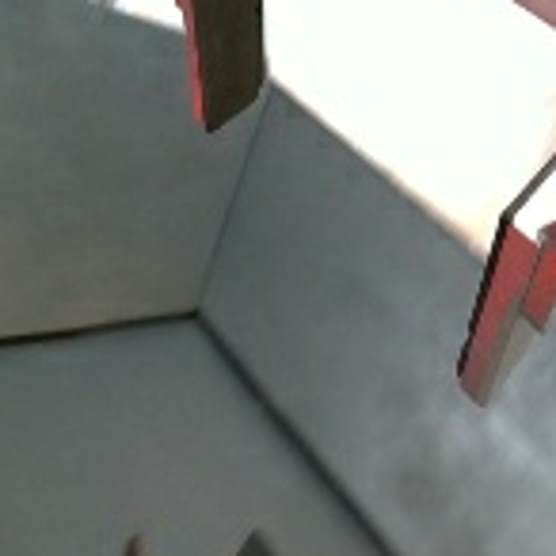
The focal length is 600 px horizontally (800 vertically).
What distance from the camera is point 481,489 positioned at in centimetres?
43.7

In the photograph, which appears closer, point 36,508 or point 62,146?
point 36,508

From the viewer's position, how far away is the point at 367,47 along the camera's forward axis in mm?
693

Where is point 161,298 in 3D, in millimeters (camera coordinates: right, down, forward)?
(-103, 15, 537)

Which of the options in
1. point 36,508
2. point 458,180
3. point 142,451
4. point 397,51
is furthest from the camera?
point 397,51

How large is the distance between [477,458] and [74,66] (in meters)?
0.399

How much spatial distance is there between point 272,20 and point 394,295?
14.74 inches

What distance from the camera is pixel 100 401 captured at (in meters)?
0.439

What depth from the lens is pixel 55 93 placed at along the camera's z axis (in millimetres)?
484

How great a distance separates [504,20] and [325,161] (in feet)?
0.681

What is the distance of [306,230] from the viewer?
575mm

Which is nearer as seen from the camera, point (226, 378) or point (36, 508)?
point (36, 508)

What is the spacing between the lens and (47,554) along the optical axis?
0.331 metres

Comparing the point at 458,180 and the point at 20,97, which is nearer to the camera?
the point at 20,97

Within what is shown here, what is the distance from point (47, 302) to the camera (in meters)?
0.459

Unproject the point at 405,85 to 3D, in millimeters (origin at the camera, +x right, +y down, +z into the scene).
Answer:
(141, -158, 663)

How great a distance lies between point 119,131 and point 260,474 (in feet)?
0.822

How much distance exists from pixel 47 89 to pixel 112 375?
0.175 m

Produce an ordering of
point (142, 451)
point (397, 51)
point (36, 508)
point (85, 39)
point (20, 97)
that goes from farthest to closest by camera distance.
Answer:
point (397, 51) > point (85, 39) > point (20, 97) > point (142, 451) > point (36, 508)

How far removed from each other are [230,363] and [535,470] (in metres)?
0.265

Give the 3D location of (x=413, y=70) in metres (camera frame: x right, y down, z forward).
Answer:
(0.148, -0.169, 0.658)

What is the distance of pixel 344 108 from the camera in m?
0.704

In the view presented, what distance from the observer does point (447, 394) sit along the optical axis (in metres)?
0.475
